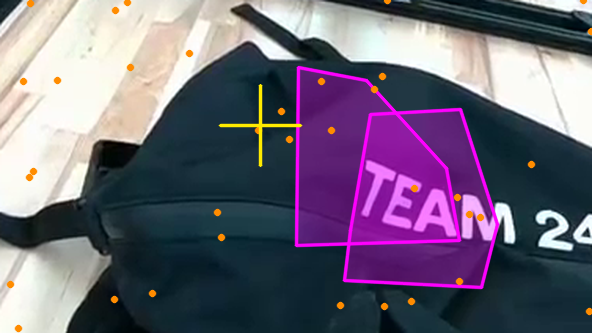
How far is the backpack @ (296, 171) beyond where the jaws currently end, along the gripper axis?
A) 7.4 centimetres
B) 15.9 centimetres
B)
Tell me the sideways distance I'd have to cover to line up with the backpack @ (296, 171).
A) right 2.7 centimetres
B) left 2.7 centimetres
B)
